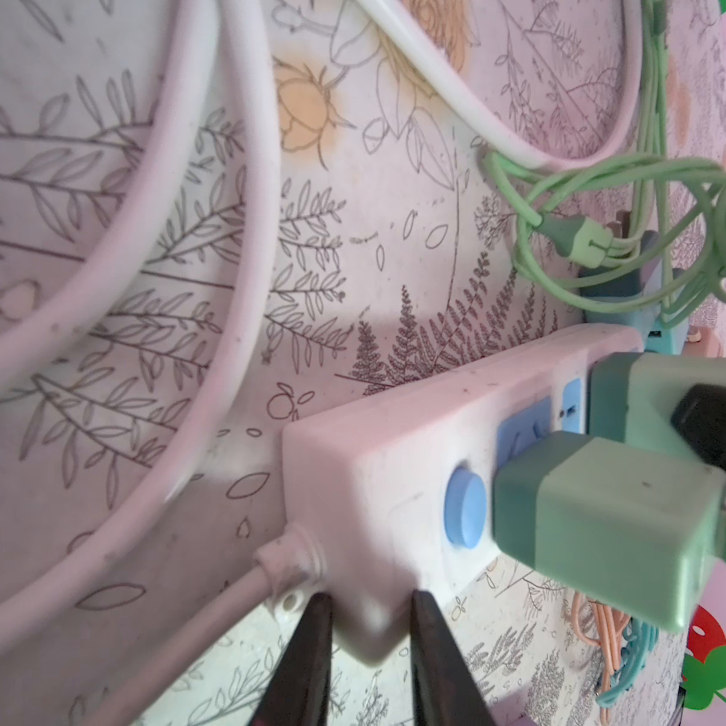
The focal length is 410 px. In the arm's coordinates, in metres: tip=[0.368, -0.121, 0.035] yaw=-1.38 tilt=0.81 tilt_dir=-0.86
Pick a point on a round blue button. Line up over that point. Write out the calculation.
Round blue button: at (464, 503)
Going straight down, the gripper lands at: (376, 606)
Error right in the image: about 0.018 m
Error up in the image: about 0.022 m
Image right, in the arm's axes = (cos(yaw), sin(yaw)) = (cos(-1.38), sin(-1.38)) = (0.190, -0.982)
Image up, in the arm's axes = (-sin(yaw), cos(yaw)) = (0.982, 0.190)
Move = error right * image right + error up * image up = 0.018 * (0.190, -0.982) + 0.022 * (0.982, 0.190) = (0.025, -0.013) m
Target = tip + move = (0.368, -0.121) + (0.025, -0.013) = (0.393, -0.134) m
Length of the move = sqrt(0.025^2 + (-0.013)^2) = 0.028 m
Lined up before moving (within 0.02 m)? 0.028 >= 0.02, so no
